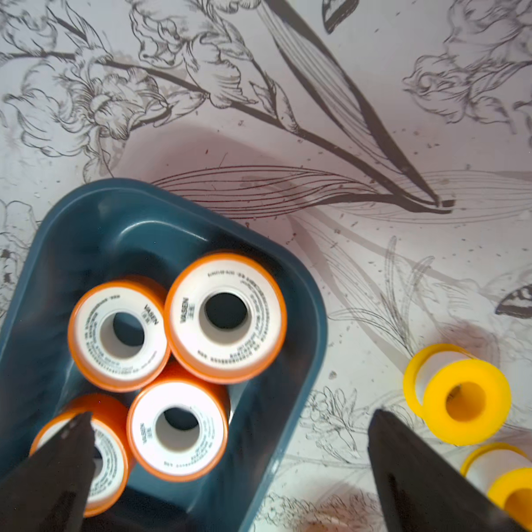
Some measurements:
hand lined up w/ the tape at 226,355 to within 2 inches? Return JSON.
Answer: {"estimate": true}
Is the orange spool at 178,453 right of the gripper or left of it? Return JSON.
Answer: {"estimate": "left"}
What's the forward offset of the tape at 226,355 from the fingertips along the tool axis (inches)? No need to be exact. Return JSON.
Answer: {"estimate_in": 3}
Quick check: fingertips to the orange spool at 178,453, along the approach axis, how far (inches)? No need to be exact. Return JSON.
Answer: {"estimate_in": 2}
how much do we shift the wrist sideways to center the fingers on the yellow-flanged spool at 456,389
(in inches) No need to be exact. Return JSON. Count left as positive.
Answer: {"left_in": -6}
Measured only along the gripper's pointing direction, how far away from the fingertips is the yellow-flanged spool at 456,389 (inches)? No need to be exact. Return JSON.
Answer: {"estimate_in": 3}
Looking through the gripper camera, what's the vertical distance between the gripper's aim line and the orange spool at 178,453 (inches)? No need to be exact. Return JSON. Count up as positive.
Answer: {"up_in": -4}
